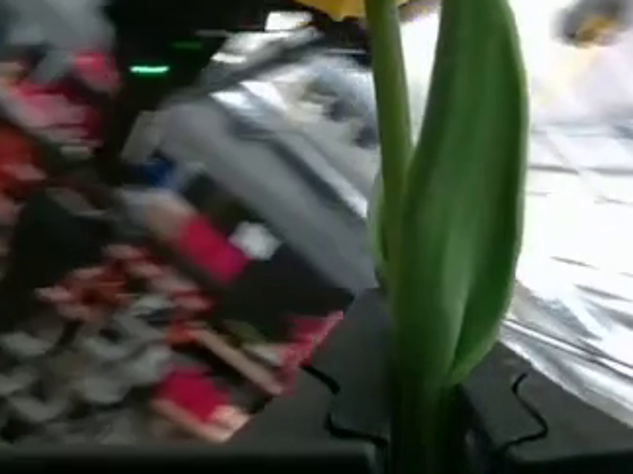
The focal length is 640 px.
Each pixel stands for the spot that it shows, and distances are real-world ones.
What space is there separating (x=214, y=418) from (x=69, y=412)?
50.9cm

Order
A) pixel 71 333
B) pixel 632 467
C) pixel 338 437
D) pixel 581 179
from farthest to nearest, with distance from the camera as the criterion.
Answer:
pixel 581 179 > pixel 71 333 > pixel 338 437 > pixel 632 467

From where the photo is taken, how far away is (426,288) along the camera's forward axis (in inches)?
2.98

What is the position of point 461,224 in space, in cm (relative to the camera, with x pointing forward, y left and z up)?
(7.5, -1.7, 0.2)

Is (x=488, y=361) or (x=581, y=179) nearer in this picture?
(x=488, y=361)

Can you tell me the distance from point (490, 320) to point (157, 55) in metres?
0.38

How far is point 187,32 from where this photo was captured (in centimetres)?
37.6

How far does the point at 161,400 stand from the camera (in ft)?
7.69

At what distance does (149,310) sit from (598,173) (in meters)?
2.82

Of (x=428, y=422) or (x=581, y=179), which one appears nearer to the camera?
(x=428, y=422)

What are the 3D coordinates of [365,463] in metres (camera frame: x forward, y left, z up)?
(0.035, -0.003, -0.012)

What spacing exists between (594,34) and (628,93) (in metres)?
0.77

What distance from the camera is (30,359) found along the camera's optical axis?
2.23 metres

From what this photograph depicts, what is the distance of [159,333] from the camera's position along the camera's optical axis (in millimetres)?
2338

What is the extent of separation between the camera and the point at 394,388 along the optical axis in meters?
0.07

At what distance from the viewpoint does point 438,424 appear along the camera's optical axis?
77 millimetres

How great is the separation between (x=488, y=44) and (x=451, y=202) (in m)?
0.02

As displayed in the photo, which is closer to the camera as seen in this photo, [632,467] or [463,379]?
[632,467]

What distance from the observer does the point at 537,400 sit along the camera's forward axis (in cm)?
6.6

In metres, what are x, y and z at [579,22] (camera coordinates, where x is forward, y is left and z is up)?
(2.441, -1.040, 0.849)

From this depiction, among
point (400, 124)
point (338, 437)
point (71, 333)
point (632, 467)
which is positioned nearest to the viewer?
point (632, 467)

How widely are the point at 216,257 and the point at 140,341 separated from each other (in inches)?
16.10

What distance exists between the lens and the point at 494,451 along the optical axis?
0.06 metres
